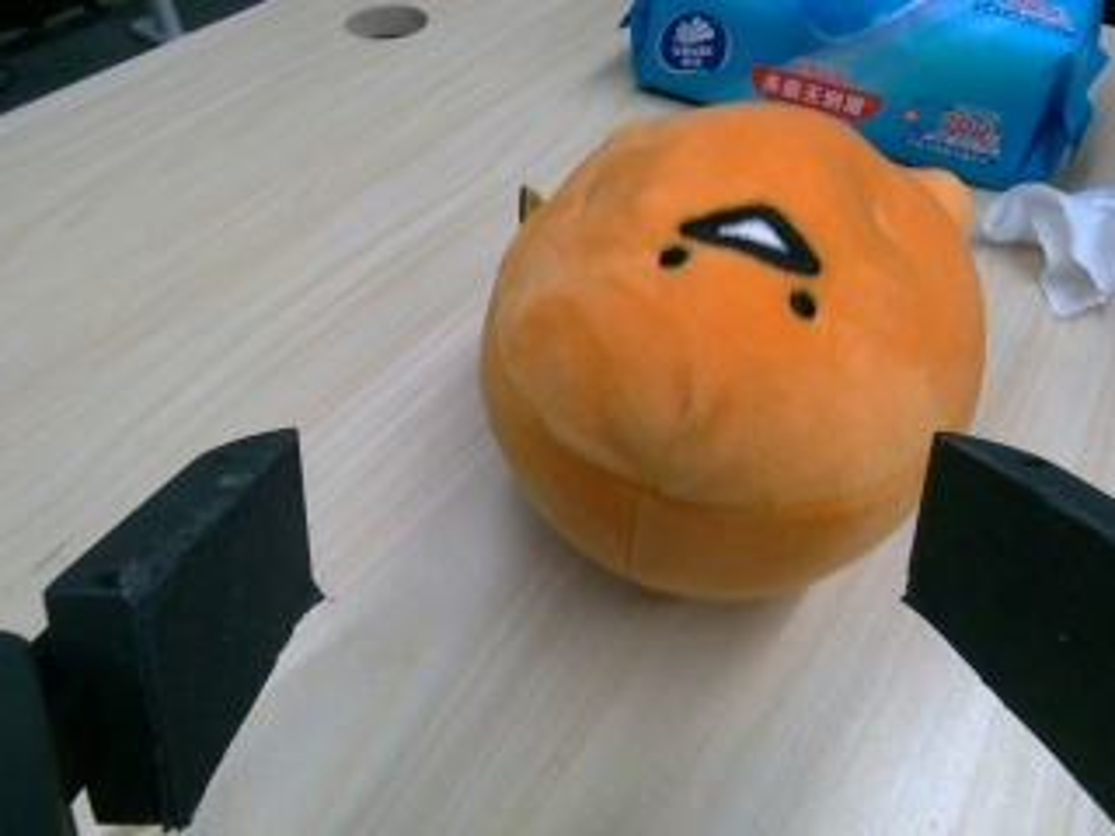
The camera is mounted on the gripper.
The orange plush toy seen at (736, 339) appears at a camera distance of 14.1 cm.
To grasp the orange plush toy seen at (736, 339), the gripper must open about 11.2 cm.
